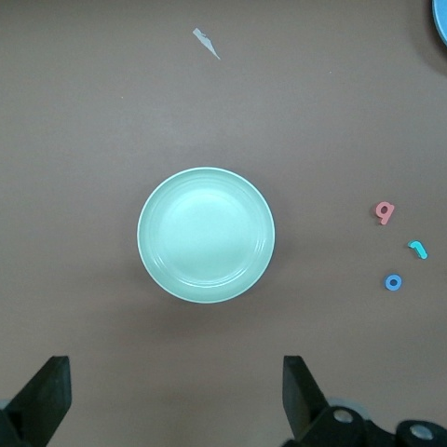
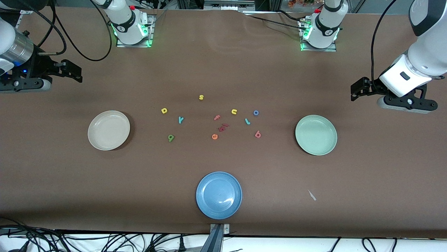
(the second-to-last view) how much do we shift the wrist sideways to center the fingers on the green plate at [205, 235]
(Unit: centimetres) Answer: That's 1.7 cm right.
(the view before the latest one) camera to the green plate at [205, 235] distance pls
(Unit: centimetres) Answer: Its depth is about 54.0 cm.
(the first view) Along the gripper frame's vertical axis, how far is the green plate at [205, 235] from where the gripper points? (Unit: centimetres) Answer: 1.8 cm up in the wrist view.
